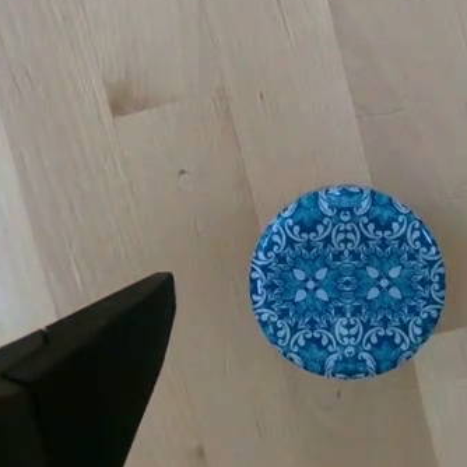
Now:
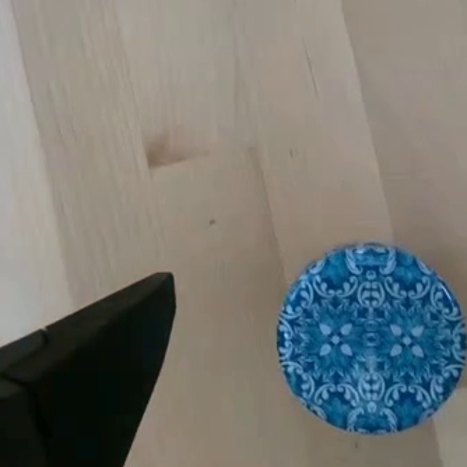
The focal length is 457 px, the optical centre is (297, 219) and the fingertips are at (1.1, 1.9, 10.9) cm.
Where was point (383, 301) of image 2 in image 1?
[359, 243]
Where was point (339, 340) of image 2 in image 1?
[314, 285]
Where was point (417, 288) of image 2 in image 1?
[393, 228]
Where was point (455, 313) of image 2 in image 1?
[432, 253]
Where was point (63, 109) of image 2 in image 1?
[17, 55]
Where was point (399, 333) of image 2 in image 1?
[375, 275]
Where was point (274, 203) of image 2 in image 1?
[245, 148]
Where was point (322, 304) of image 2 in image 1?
[295, 248]
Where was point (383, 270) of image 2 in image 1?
[358, 210]
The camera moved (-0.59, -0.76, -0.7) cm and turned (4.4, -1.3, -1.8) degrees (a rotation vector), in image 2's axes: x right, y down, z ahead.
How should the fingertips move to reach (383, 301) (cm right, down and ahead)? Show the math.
In image 1: (359, 243)
Lens distortion: small
Corrected for the turn = (359, 243) rotated by (-4.4, 1.3, 1.8) degrees = (369, 281)
Parallax in y = 281 − 301 = -20 px
Pixels from centre = 281 − 219 = 62 px
Depth = (focal length × move down − pixels from centre × move ahead) ÷ parallax = (457 × (-0.76) − 62 × (-0.7)) ÷ (-20) = (-347.32 − (-43.4)) ÷ (-20) = -303.92 ÷ (-20) = 15.2 cm
Right of the camera = (x − centre x) × depth ÷ focal length = (383 − 297) × 15.2 ÷ 457 = 2.9 cm
Down from the camera = (y − centre y) × depth ÷ focal length = (301 − 219) × 15.2 ÷ 457 = 2.7 cm
Offset = (right, down, depth) − fingertips = (2.9, 2.7, 15.2) − (1.1, 1.9, 10.9) = (1.8, 0.8, 4.3) cm
If I closed now, would that point be between the fingertips? no
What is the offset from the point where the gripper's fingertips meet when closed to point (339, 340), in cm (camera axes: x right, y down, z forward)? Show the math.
In image 1: (314, 285)
Lens distortion: small
Corrected for the turn = (314, 285) rotated by (-4.4, 1.3, 1.8) degrees = (322, 322)
Parallax in y = 322 − 340 = -18 px
Pixels from centre = 322 − 219 = 103 px
Depth = (focal length × move down − pixels from centre × move ahead) ÷ parallax = (457 × (-0.76) − 103 × (-0.7)) ÷ (-18) = (-347.32 − (-72.1)) ÷ (-18) = -275.22 ÷ (-18) = 15.3 cm
Right of the camera = (x − centre x) × depth ÷ focal length = (339 − 297) × 15.3 ÷ 457 = 1.4 cm
Down from the camera = (y − centre y) × depth ÷ focal length = (340 − 219) × 15.3 ÷ 457 = 4.1 cm
Offset = (right, down, depth) − fingertips = (1.4, 4.1, 15.3) − (1.1, 1.9, 10.9) = (0.3, 2.2, 4.4) cm
If I closed now, would that point be between the fingertips? no
